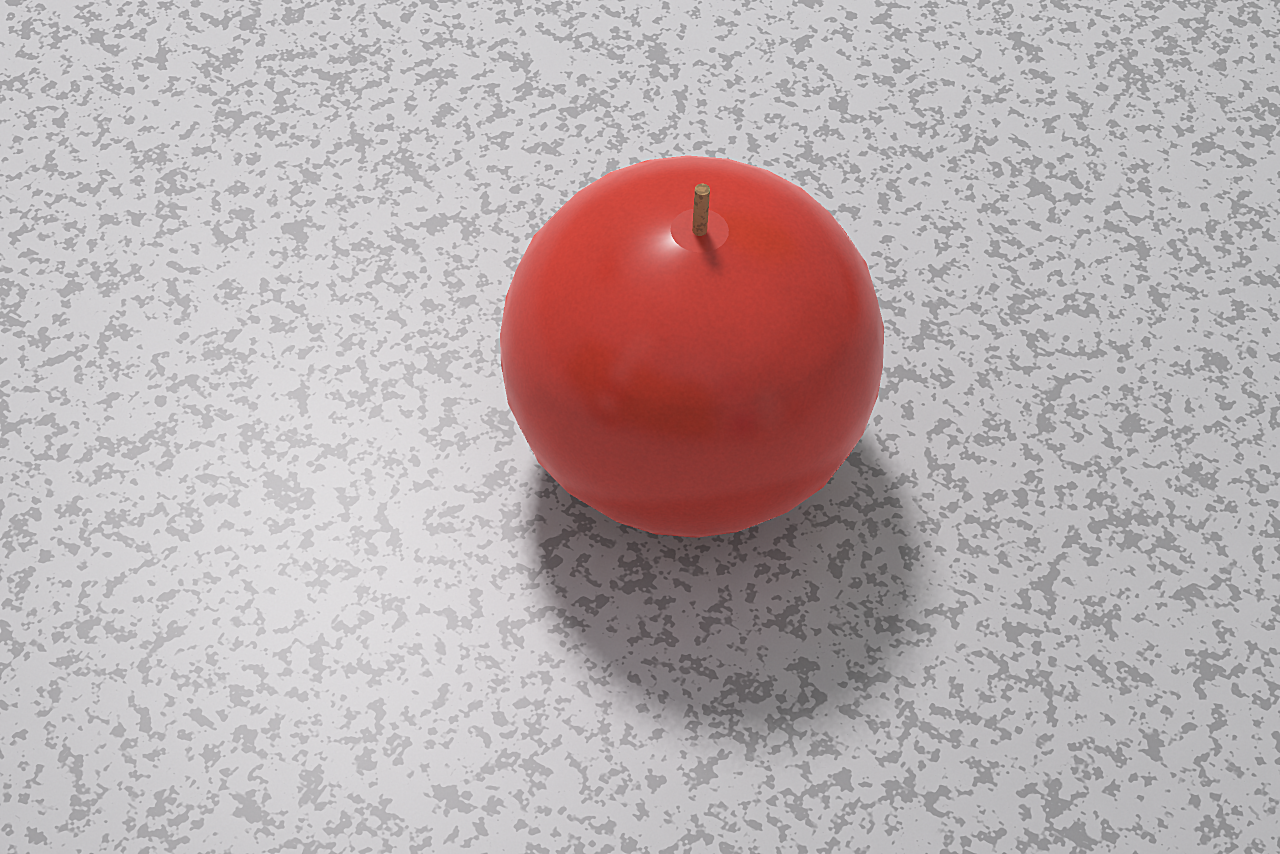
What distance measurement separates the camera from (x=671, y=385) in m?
0.394

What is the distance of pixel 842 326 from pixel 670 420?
0.034 m

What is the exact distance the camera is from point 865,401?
1.356 ft

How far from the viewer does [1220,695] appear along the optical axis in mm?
423

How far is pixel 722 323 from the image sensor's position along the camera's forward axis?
1.294ft

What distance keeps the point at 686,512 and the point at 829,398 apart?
31 millimetres

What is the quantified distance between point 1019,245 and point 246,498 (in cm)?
16.2

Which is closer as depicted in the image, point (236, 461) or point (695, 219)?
point (695, 219)

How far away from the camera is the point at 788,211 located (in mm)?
409

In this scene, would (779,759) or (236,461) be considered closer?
(779,759)

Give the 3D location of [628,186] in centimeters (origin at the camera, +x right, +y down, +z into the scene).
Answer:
(-0.2, -4.1, 41.2)

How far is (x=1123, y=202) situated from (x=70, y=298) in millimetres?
211

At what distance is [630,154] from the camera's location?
496 mm

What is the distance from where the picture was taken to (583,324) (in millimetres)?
399

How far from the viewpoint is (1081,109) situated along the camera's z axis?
19.94 inches

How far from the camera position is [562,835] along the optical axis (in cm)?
40.4

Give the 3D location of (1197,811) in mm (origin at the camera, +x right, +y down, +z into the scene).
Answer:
(95, 65, 409)

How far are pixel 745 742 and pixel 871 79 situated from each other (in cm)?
16.2

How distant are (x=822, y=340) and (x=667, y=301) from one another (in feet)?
0.089

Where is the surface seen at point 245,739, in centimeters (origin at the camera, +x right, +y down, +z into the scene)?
(-6.8, 5.4, 41.3)

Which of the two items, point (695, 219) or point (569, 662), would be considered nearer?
point (695, 219)
